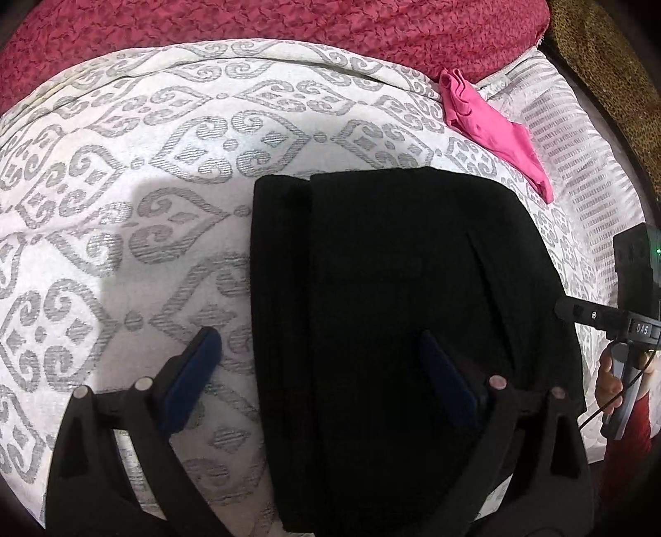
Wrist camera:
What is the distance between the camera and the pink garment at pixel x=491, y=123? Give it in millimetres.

352 mm

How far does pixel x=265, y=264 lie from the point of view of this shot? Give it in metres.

0.128 m

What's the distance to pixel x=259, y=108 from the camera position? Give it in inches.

7.6 in

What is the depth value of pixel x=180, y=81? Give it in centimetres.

17.8 cm

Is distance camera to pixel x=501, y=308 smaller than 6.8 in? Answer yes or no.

yes

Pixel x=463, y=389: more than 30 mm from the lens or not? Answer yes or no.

yes

